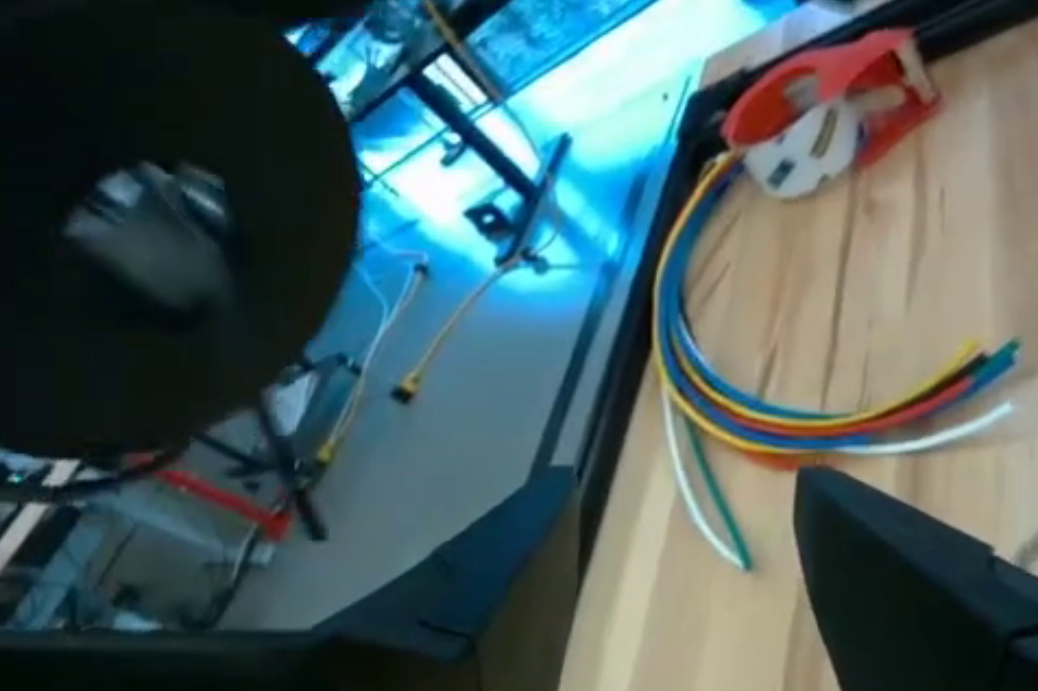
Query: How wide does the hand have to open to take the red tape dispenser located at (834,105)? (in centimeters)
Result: I'd say 8.4 centimeters.
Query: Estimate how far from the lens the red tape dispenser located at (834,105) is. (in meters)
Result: 0.448 meters.
